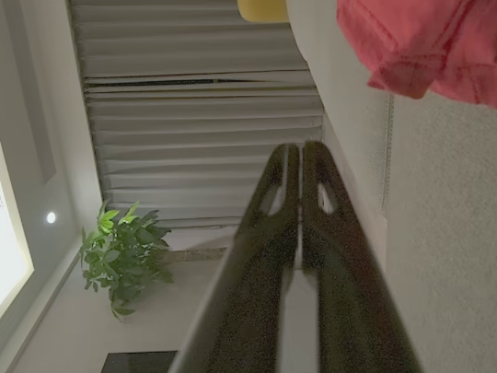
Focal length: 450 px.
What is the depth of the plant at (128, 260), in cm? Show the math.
Real size ≈ 54.3 cm
Endpoints: (86, 264), (162, 257)
Size in pixels = sqrt((162 - 86)^2 + (264 - 257)^2) = 76 px
Depth = focal length * real size / size in pixels = 450 * 54.3 / 76 = 321.5 cm
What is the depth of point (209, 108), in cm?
390.2
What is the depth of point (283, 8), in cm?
281.9
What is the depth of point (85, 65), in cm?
373.6
